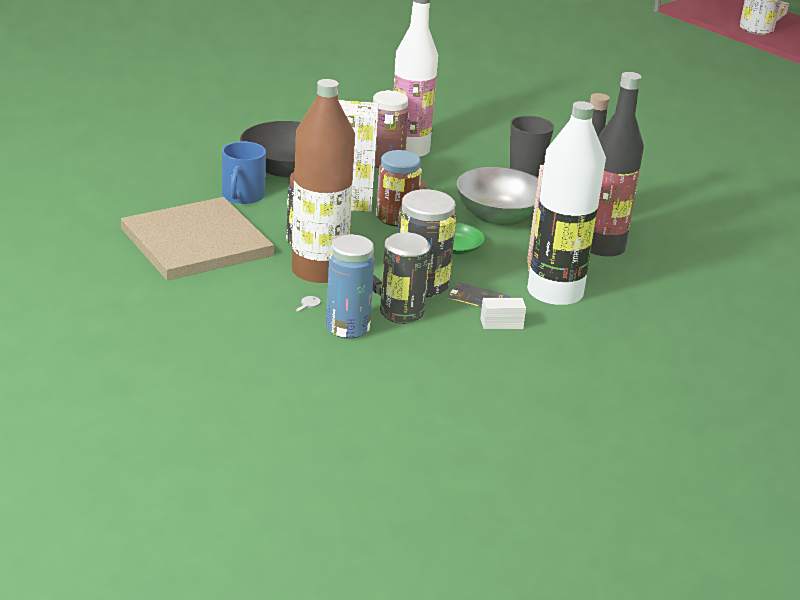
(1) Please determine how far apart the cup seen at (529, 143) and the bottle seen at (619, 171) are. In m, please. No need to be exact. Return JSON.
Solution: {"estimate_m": 0.3}
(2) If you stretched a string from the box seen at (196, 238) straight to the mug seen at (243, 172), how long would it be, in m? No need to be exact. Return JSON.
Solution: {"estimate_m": 0.2}
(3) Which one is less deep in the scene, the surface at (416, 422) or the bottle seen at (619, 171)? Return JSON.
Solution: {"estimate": "surface at (416, 422)"}
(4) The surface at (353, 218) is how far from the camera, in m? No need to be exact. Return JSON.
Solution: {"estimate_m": 2.3}
